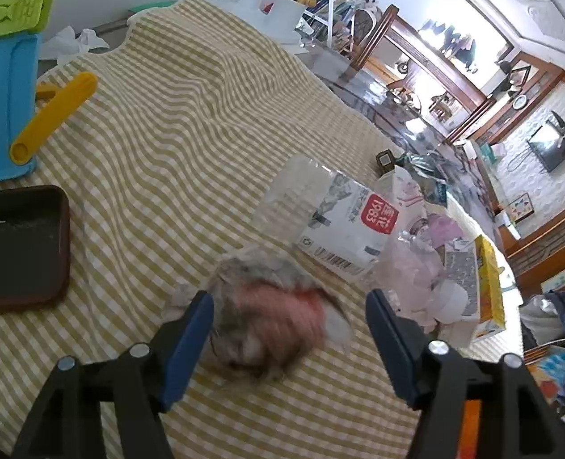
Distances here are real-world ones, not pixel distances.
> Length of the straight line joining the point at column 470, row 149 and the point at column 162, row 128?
400.6 cm
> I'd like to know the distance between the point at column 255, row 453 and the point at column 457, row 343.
My estimate is 20.5 cm.
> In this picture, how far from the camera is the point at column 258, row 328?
Approximately 11.4 cm.
